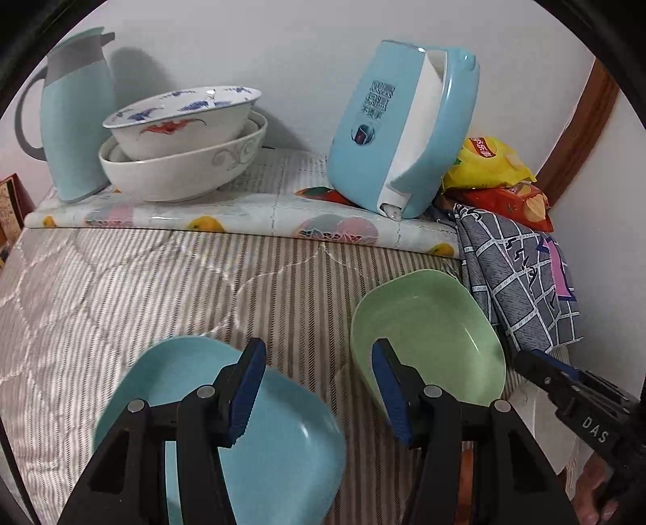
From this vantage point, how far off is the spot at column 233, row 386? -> approximately 3.1 inches
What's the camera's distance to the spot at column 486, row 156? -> approximately 10.7 inches
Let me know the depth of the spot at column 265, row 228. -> approximately 8.5 inches
